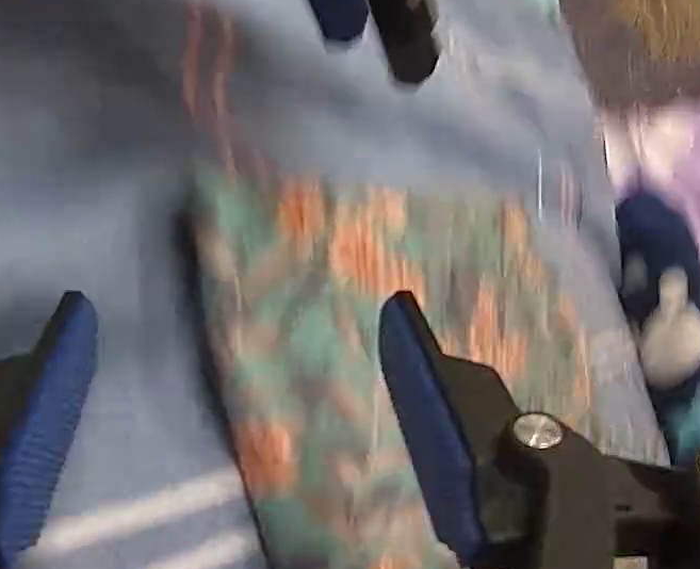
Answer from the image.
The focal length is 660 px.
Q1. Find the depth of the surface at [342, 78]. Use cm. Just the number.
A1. 27.2

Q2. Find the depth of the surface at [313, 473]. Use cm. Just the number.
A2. 15.5

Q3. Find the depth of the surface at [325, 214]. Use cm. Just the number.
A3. 21.0

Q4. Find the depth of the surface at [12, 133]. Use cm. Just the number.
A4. 13.5

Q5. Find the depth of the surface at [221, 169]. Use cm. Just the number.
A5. 18.4

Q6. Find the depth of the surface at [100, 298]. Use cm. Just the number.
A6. 13.6

